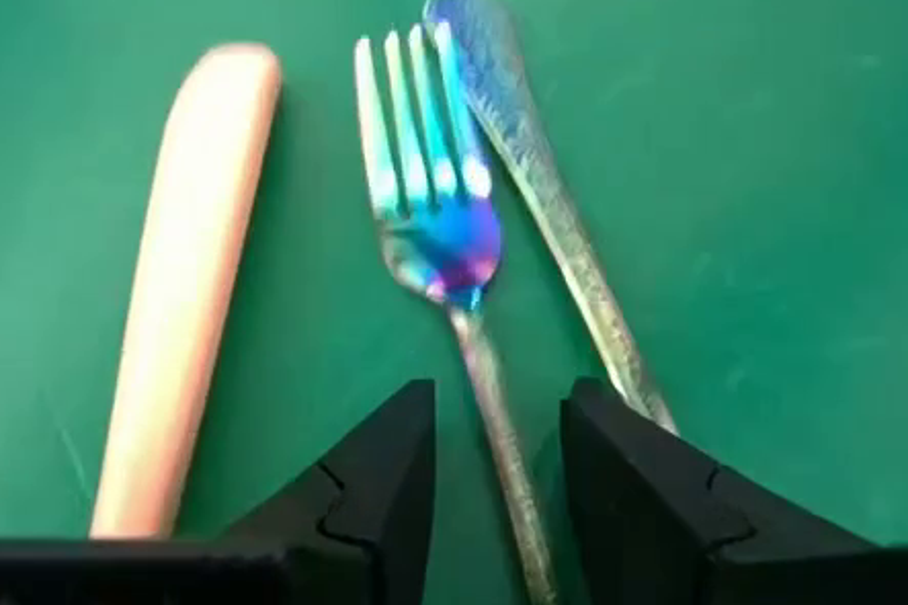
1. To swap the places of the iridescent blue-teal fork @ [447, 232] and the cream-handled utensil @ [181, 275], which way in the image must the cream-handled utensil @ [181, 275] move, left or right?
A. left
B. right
B
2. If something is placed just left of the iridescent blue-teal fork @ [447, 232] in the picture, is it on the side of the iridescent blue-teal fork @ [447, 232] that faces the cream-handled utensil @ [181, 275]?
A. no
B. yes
B
